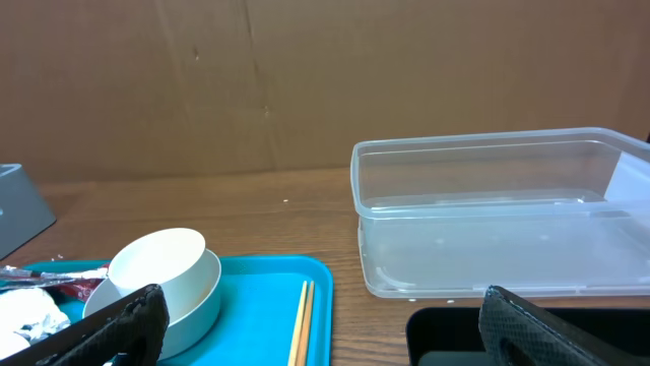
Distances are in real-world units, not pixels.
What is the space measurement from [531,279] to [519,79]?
0.36m

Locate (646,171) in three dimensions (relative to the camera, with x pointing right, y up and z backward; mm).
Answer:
(348, 11, -351)

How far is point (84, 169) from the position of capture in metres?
0.69

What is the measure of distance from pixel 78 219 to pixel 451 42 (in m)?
0.68

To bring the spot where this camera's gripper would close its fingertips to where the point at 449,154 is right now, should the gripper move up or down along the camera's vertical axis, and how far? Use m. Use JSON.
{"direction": "up", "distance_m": 0.071}

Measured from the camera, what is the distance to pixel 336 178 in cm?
59.9

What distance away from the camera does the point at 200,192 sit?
602 mm

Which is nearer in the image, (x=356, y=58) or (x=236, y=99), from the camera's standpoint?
(x=356, y=58)

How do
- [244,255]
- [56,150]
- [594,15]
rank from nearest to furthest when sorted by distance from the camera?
[244,255], [594,15], [56,150]

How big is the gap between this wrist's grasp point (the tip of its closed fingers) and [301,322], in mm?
237

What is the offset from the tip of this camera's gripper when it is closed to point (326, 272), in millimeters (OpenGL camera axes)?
(5, -63, -258)

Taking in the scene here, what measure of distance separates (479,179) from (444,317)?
0.859ft

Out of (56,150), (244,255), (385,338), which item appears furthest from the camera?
(56,150)

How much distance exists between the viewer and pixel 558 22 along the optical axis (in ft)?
1.64

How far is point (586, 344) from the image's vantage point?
6.1 centimetres

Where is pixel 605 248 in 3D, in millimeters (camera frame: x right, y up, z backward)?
(286, -67, -329)

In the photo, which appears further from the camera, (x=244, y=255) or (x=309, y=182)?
(x=309, y=182)

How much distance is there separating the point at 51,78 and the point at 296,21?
0.47 metres

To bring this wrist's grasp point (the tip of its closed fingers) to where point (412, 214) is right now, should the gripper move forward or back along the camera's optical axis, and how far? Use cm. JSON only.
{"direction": "forward", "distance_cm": 19.3}

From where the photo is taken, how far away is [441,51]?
531 mm

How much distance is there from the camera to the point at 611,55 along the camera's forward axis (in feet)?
1.69

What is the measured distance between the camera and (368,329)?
303 mm

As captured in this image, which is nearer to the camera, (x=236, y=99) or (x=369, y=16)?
(x=369, y=16)

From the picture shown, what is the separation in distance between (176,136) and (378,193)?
41.2 cm

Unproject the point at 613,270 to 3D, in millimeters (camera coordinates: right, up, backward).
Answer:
(297, -91, -333)

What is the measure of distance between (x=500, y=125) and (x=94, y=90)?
743 mm

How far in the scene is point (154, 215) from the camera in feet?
1.78
